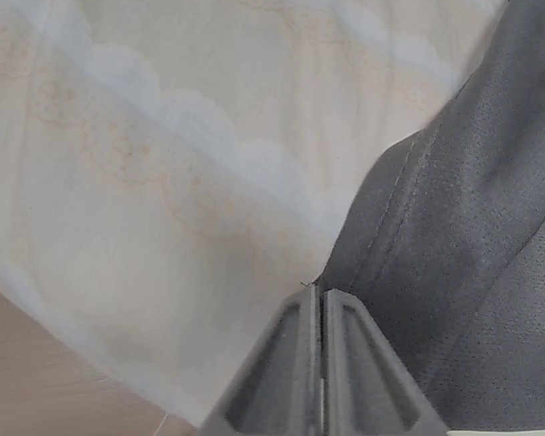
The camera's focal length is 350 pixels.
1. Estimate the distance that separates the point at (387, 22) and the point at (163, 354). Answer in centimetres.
about 14.5 centimetres
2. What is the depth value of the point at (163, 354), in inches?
about 3.9 inches
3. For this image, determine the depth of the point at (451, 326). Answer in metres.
about 0.098 metres
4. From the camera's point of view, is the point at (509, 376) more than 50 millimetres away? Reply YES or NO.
YES
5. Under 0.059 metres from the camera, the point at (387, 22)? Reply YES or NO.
NO
